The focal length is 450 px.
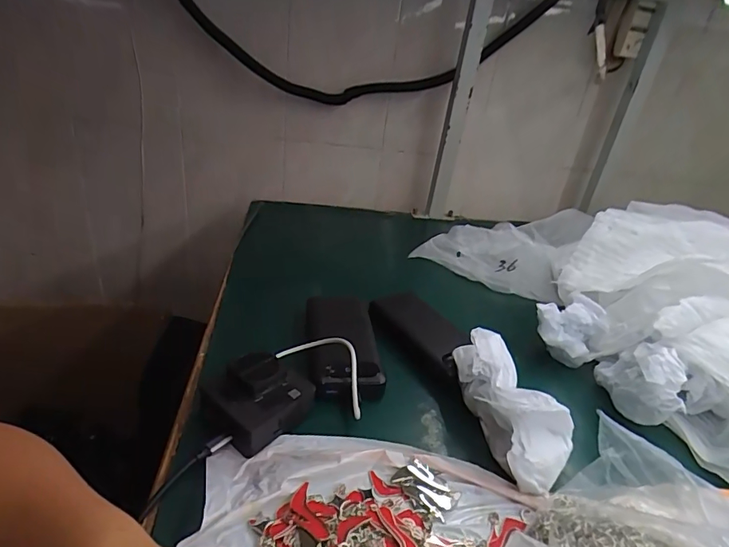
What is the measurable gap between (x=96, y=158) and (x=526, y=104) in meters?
0.872

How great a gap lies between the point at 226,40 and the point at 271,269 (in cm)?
46.6

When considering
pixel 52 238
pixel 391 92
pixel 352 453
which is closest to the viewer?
pixel 352 453

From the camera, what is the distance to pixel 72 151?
2.987 ft

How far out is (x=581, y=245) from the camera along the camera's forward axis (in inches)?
23.81

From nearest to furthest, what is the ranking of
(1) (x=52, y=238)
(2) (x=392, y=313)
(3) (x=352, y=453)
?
(3) (x=352, y=453), (2) (x=392, y=313), (1) (x=52, y=238)

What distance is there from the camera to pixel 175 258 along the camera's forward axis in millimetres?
1025

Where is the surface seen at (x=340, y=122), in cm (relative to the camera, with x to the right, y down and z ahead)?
(-4.9, -30.5, 91.1)

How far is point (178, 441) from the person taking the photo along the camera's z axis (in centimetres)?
38.5

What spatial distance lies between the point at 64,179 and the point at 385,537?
3.160 ft

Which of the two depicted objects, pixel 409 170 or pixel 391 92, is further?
pixel 409 170

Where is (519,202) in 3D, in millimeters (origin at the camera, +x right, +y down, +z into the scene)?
(351, -160, 1020)

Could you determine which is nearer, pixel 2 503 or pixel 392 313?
pixel 2 503

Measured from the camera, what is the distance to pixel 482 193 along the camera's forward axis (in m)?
0.971

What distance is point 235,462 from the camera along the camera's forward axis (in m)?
0.369

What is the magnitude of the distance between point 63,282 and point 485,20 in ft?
3.379

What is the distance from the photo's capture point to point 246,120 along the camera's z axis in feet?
2.973

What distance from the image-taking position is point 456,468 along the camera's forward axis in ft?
1.261

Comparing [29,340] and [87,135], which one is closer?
[29,340]

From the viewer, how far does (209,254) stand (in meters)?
1.012

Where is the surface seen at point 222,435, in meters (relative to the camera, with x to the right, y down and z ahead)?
(-0.118, 0.136, 0.377)

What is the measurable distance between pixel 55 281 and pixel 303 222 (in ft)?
2.005

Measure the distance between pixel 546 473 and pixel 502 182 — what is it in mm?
723
